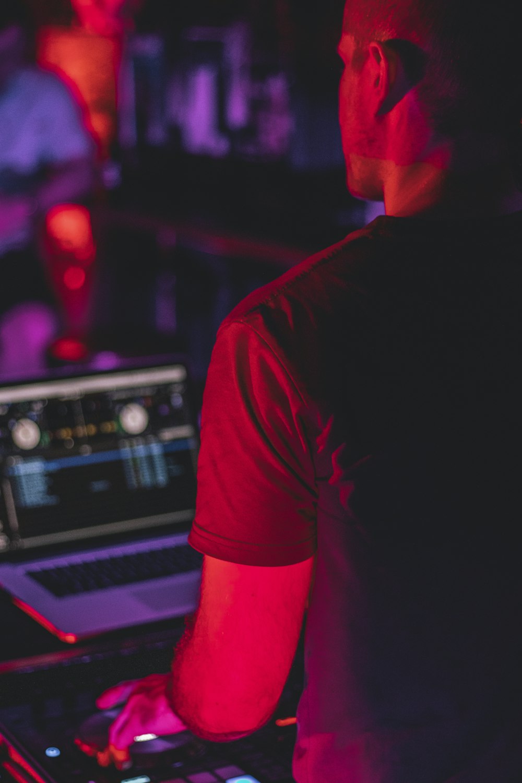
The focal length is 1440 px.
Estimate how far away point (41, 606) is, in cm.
173.9
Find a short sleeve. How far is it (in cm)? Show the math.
Position in the image: (254, 458)
Endpoints: (240, 322), (261, 564)
Size in the image = sqrt((261 - 240)**2 + (564 - 322)**2) = 243 px
Physical size ~ 19.5 cm
Depth = focal length * physical size / size in the image = 1440 * 19.5 / 243 = 115.6 cm
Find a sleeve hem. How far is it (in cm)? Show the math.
Position in the image: (250, 550)
Endpoints: (189, 543), (312, 555)
Size in the image = sqrt((312 - 189)**2 + (555 - 543)**2) = 124 px
Physical size ~ 10.1 cm
Depth = focal length * physical size / size in the image = 1440 * 10.1 / 124 = 117.3 cm
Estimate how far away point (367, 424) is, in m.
1.118
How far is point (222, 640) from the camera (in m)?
1.211
